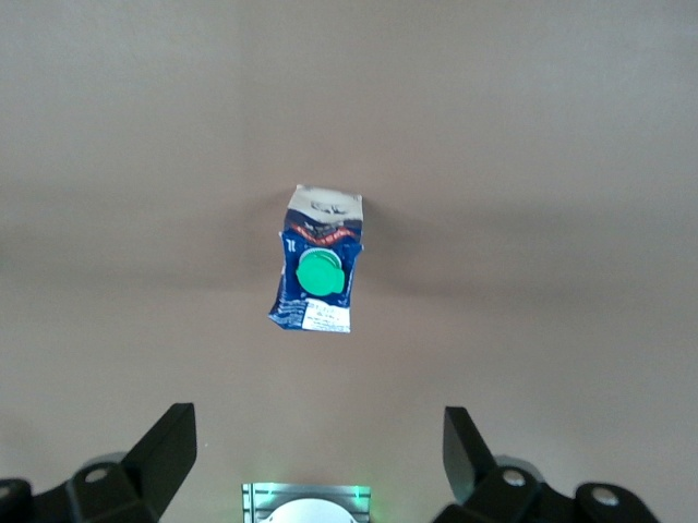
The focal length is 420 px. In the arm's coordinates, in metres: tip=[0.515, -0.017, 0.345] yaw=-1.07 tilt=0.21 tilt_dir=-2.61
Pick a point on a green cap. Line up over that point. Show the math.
Green cap: at (321, 275)
Spot straight below the gripper: (332, 280)
Gap right in the image ≈ -0.008 m
Gap up in the image ≈ 0.003 m
Image right, in the arm's axes = (cos(yaw), sin(yaw)) = (cos(-1.07), sin(-1.07)) = (0.480, -0.877)
Image up, in the arm's axes = (-sin(yaw), cos(yaw)) = (0.877, 0.480)
Move = gap right × image right + gap up × image up = -0.008 × (0.480, -0.877) + 0.003 × (0.877, 0.480) = (-0.001, 0.008) m
Target = tip + move = (0.515, -0.017) + (-0.001, 0.008) = (0.514, -0.009) m
Distance to move = √((-0.001)² + 0.008²) = 0.008 m
Lined up to begin with (within 0.02 m)? 0.008 < 0.02, so yes
